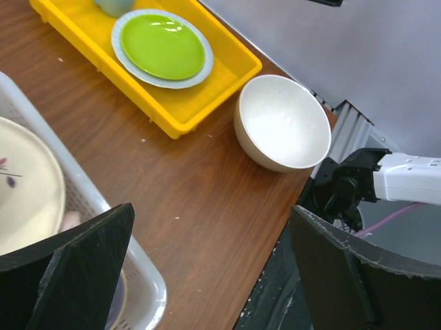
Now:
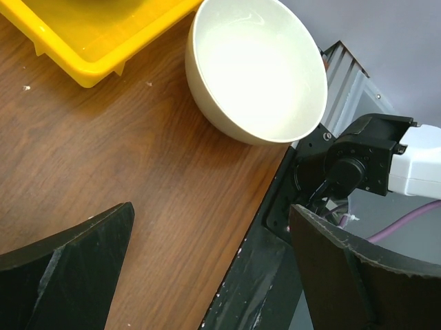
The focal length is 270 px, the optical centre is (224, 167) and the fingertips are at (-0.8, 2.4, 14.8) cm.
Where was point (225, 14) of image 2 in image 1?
[259, 91]
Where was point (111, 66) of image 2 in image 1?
[191, 126]
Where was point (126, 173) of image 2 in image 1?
[197, 191]
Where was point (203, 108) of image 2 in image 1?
[245, 148]
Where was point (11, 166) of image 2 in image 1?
[135, 184]
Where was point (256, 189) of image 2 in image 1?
[285, 207]
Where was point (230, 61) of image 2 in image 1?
[262, 117]
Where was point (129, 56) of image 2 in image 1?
[202, 119]
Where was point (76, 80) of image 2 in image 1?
[168, 134]
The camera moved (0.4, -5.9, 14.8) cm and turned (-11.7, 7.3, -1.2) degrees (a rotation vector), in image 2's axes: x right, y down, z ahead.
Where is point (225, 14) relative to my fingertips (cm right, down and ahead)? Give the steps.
In image 1: (259, 91)
Lens distortion: small, but the shift is too small to rely on once the turn is undone
Depth ≈ 30.7 cm
Right of the camera ≈ 0.1 cm
Down from the camera ≈ -17.6 cm
Offset = (right, down, depth) − fingertips = (0.1, -17.6, 30.7) − (-0.8, 2.4, 14.8) = (0.9, -20.0, 15.9) cm
Between the fingers? no
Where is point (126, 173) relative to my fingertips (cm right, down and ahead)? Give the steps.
In image 1: (197, 191)
Lens distortion: small
Without the rotation = (197, 191) rotated by (11.7, -7.3, 1.2) degrees = (161, 135)
Parallax in y = 135 − 173 = -38 px
Pixels from centre = 135 − 167 = -32 px
Depth = (focal length × move down − pixels from centre × move ahead) ÷ parallax = (270 × (-5.9) − (-32) × 14.8) ÷ (-38) = (-1593 − (-473.6)) ÷ (-38) = -1119.4 ÷ (-38) = 29.5 cm
Right of the camera = (x − centre x) × depth ÷ focal length = (126 − 224) × 29.5 ÷ 270 = -10.7 cm
Down from the camera = (y − centre y) × depth ÷ focal length = (173 − 167) × 29.5 ÷ 270 = 0.7 cm
Offset = (right, down, depth) − fingertips = (-10.7, 0.7, 29.5) − (-0.8, 2.4, 14.8) = (-9.9, -1.7, 14.7) cm
Between the fingers? no
